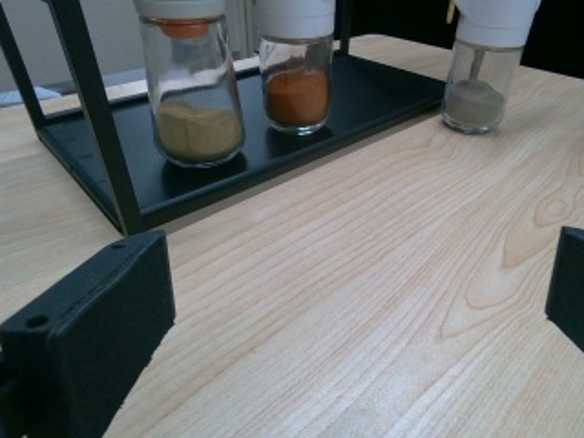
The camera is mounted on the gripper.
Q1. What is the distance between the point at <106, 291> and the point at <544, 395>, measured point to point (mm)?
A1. 178 millimeters.

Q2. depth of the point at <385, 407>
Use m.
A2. 0.159 meters.

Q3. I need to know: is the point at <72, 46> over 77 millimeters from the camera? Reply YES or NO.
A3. YES.

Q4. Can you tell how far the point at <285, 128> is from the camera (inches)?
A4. 13.5 inches.

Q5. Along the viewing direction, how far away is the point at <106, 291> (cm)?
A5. 6.8 centimeters.

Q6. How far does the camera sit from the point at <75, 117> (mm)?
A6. 367 millimeters.

